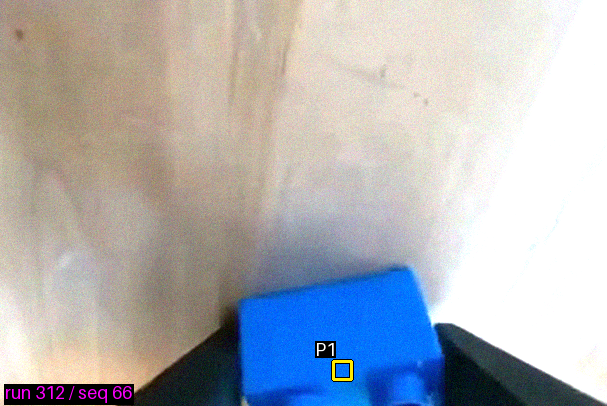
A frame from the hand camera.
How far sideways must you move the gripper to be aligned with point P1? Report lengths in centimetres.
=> Left: 0.2 cm
